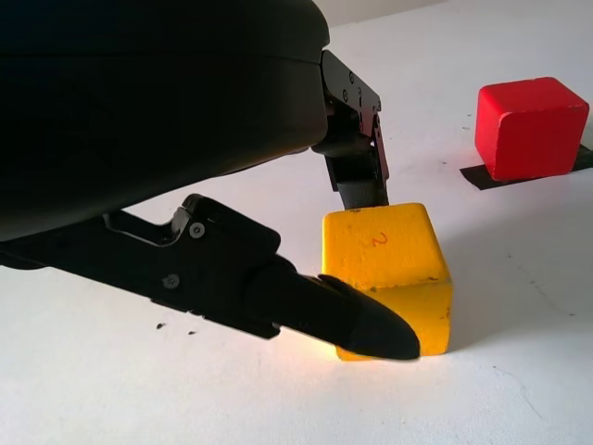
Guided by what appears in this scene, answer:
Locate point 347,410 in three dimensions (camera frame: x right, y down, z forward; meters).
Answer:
(0.021, 0.077, 0.146)

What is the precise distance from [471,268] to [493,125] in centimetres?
9.3

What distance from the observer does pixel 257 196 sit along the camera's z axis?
279 mm

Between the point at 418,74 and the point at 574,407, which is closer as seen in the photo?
the point at 574,407

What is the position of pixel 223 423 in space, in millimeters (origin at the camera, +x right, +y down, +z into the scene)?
(-30, 85, 151)

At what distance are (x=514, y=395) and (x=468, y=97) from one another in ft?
0.85

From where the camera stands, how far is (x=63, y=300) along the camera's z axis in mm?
225

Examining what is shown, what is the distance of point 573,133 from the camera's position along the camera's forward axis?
0.21 meters

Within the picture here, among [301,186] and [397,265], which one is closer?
[397,265]

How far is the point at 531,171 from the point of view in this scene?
22.7 centimetres

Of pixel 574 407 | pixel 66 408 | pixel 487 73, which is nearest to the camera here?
pixel 574 407

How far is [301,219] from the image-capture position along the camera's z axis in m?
0.25

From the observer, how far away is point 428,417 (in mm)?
139

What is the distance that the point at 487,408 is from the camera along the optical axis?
137 mm

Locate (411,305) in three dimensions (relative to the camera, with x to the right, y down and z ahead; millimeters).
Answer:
(43, 32, 134)

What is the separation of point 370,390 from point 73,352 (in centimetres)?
15.7

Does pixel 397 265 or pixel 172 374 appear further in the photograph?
pixel 172 374

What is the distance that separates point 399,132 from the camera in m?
0.30

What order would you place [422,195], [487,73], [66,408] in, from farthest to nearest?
[487,73], [422,195], [66,408]

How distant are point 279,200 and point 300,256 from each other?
6.1 centimetres

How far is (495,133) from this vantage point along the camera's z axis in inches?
8.57

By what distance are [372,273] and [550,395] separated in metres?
0.08

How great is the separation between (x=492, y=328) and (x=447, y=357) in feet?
0.09
